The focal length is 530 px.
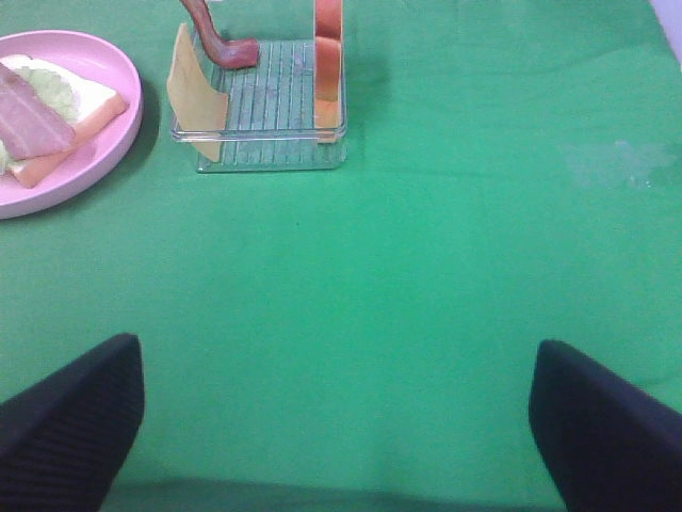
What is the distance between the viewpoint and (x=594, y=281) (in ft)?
1.20

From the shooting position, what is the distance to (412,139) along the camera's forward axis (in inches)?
17.48

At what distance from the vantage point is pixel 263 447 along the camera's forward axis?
31.1 centimetres

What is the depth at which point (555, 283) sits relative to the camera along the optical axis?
36.7cm

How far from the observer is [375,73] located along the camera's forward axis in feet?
1.61

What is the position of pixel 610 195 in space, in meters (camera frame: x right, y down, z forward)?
(0.204, -0.032, 0.408)

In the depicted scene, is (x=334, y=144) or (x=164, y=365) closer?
(x=164, y=365)

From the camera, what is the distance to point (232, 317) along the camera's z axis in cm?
35.6

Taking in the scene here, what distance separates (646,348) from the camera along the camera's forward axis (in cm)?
34.0

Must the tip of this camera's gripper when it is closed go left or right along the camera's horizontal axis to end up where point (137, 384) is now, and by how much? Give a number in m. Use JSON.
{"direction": "left", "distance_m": 0.044}

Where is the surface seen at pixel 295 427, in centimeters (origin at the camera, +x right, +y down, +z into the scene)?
(-2.7, 11.2, 31.7)

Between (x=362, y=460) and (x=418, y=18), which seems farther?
(x=418, y=18)

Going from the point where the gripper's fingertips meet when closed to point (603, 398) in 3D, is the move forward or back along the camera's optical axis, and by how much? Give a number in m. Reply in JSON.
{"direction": "back", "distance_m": 0.026}

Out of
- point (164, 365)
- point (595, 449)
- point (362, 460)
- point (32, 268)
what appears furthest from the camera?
point (32, 268)

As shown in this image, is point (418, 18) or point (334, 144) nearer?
point (334, 144)

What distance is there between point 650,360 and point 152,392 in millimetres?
309

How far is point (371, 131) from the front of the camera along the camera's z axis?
45.0 centimetres

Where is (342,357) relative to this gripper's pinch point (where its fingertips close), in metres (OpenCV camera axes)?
(0.001, 0.045, 0.219)

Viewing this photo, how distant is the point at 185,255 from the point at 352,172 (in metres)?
0.14

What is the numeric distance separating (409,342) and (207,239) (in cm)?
16.4

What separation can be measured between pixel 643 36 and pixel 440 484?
0.46 metres

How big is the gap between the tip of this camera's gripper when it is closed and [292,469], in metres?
0.21

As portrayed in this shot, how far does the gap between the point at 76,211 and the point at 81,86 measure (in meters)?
0.12

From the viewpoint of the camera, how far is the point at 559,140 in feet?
1.45

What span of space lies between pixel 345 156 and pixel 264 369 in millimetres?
184

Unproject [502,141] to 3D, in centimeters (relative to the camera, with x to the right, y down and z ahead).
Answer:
(13.3, -7.9, 44.1)

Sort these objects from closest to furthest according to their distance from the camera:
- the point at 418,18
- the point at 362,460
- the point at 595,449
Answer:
the point at 595,449
the point at 362,460
the point at 418,18
